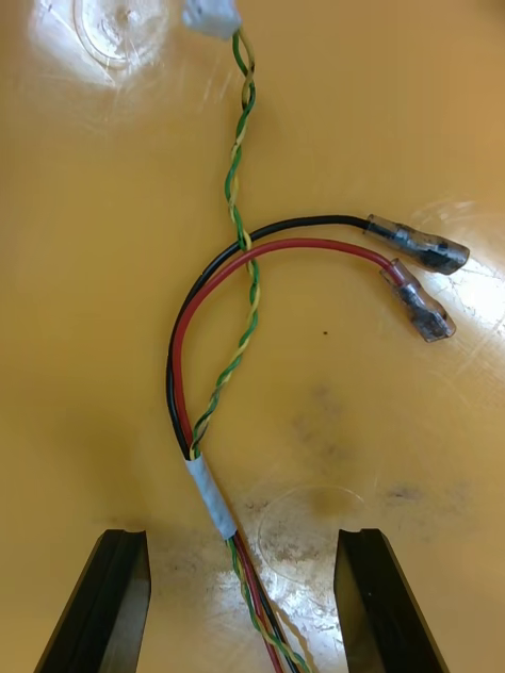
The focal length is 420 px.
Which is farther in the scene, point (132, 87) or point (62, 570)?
point (62, 570)

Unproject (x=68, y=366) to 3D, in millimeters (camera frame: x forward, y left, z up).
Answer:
(97, 43, -7)

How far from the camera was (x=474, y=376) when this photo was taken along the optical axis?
0.104 meters

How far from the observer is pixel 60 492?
10.5 cm

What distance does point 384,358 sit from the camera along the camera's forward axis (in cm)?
10.1

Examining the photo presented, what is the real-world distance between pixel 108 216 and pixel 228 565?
0.094 meters

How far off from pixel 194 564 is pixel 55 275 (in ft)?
0.272

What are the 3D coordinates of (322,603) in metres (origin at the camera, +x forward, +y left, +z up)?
(0.118, -0.020, -0.075)

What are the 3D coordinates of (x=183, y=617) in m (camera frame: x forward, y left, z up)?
(0.116, 0.019, -0.079)

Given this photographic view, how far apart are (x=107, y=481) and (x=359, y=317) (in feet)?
0.244

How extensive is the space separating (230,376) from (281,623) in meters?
0.076

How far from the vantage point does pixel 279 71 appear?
85 mm

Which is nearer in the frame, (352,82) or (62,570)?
(352,82)

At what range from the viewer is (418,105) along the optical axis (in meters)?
0.089

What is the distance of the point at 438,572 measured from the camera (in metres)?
0.118

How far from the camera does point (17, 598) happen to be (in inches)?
4.39

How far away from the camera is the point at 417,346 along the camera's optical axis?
0.101 meters

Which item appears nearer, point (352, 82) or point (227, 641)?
point (352, 82)

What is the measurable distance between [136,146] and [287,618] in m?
0.128

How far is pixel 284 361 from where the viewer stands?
100 mm
